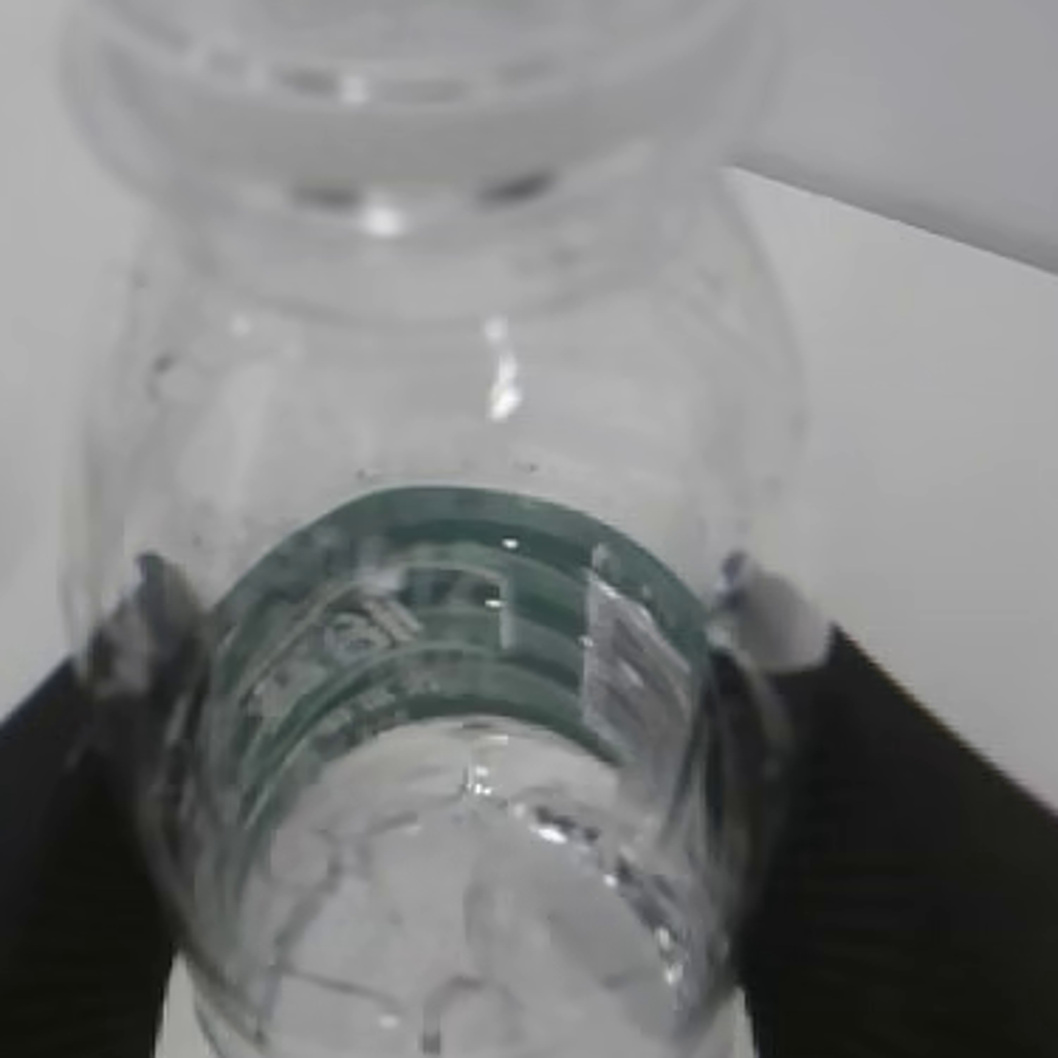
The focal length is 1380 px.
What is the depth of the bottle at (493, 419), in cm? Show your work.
True size ≈ 20.7 cm
Edges: (84, 430), (801, 412)
Apparent size = √((801 − 84)² + (430 − 412)²) = 717 px
Distance = focal length × true size ÷ apparent size = 1380 × 20.7 ÷ 717 = 39.8 cm
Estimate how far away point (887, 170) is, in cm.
45.3
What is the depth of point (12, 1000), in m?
0.071
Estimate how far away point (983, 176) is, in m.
0.437
